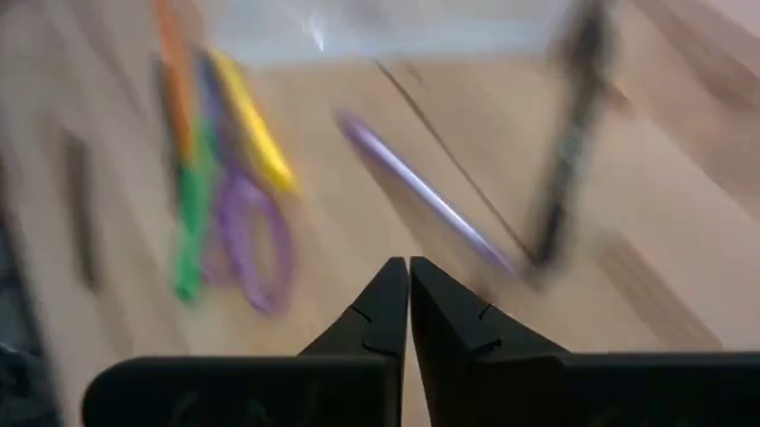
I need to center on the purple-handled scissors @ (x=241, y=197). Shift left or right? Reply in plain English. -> In this image, the purple-handled scissors @ (x=241, y=197) sit on the gripper's left.
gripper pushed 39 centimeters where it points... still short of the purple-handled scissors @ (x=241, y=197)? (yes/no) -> no
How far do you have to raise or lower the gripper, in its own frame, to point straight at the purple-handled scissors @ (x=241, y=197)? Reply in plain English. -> For the arm to point straight at the purple-handled scissors @ (x=241, y=197), its up/down shift in the end effector's frame is 3.1 centimeters down.
